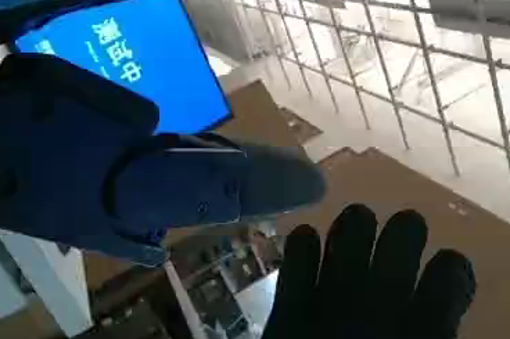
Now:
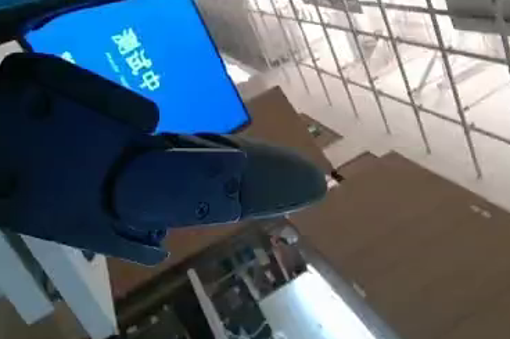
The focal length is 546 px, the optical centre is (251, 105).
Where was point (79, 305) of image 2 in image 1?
[53, 299]
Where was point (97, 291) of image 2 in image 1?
[72, 284]
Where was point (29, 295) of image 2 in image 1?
[2, 289]
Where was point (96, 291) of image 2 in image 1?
[71, 284]
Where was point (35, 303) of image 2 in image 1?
[7, 297]
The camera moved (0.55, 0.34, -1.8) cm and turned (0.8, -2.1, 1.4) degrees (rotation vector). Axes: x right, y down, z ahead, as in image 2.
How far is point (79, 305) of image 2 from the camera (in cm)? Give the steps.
In image 1: (53, 299)
Lens distortion: small
Without the rotation = (53, 299) rotated by (-0.8, 2.1, -1.4) degrees = (79, 310)
Parallax in y = 310 - 305 = 5 px, too small to triangulate
Depth by eye ≈ 105.7 cm
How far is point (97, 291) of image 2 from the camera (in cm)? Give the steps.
In image 1: (72, 284)
Lens distortion: small
Without the rotation = (72, 284) rotated by (-0.8, 2.1, -1.4) degrees = (98, 294)
Parallax in y = 294 - 291 = 3 px, too small to triangulate
Depth by eye ≈ 110.8 cm
